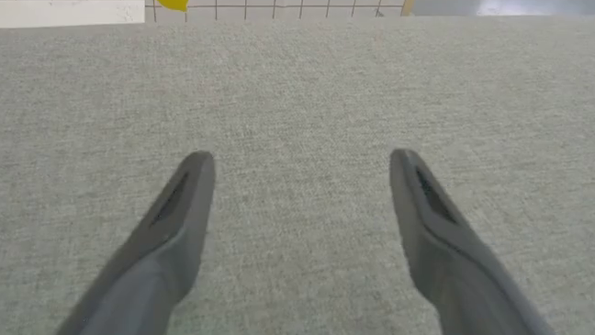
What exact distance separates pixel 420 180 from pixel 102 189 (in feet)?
0.322

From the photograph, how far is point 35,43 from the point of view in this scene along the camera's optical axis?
21.3 cm

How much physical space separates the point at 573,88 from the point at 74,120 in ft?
0.763

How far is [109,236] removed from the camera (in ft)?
0.426

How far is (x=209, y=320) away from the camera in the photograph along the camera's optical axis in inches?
4.48

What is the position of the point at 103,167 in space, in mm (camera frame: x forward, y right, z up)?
(151, -66, 0)

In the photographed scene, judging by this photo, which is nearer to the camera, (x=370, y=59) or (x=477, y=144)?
(x=477, y=144)

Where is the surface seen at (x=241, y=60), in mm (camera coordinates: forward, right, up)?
(216, -27, 53)

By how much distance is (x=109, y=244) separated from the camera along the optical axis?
12.8 cm

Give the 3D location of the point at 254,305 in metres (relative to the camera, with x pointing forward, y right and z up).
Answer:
(0.118, -0.011, -0.035)

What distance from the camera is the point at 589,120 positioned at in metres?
0.203

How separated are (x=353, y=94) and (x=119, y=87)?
4.01 inches

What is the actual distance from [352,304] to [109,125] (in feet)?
0.364

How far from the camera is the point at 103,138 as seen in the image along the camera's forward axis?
0.163 m

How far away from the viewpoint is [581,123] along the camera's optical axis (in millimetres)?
200

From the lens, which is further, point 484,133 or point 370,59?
point 370,59

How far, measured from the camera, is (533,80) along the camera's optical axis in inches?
8.99

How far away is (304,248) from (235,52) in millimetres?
124

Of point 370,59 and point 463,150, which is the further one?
point 370,59

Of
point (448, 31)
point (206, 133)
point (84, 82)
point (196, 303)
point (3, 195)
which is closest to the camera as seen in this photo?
point (196, 303)

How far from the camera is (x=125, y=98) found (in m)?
0.183

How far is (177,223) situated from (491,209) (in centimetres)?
10.8

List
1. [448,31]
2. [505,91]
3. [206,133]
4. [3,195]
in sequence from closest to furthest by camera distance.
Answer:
[3,195], [206,133], [505,91], [448,31]
